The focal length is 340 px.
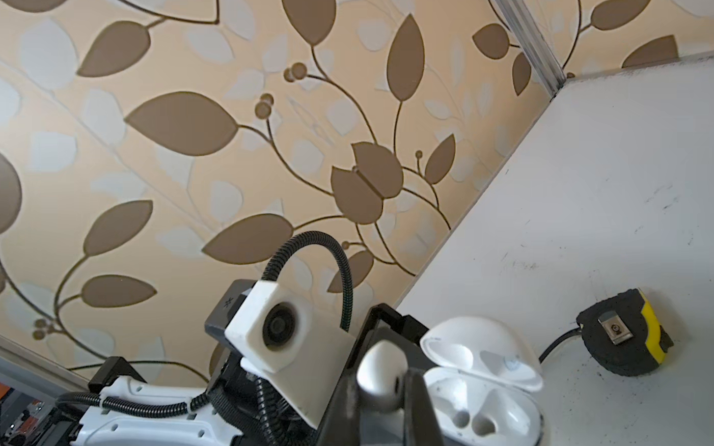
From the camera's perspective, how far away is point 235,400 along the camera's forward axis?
0.868ft

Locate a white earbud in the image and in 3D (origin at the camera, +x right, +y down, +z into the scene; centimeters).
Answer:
(381,371), at (0.7, 3.7, 9.4)

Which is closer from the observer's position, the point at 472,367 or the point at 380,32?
the point at 472,367

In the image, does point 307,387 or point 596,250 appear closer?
point 307,387

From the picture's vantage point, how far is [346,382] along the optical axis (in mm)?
90

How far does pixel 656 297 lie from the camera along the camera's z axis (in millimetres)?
352

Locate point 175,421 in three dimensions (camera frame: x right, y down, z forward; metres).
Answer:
(-0.175, 0.179, 0.359)

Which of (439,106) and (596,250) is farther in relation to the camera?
(439,106)

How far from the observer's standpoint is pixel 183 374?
644 mm

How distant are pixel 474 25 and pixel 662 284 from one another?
1.873ft

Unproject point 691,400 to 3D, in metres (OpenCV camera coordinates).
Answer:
(0.292, 0.145, 0.289)

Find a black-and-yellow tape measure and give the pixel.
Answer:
[627,340]

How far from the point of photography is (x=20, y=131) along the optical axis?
19.93 inches

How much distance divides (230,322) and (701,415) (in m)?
0.381

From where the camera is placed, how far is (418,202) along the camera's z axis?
2.383 feet

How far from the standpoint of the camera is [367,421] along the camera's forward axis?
0.568 feet

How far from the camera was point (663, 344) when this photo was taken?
1.019 feet

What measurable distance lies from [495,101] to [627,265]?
0.461m

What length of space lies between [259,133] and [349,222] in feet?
0.747

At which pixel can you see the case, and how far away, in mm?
(487, 406), 129 mm
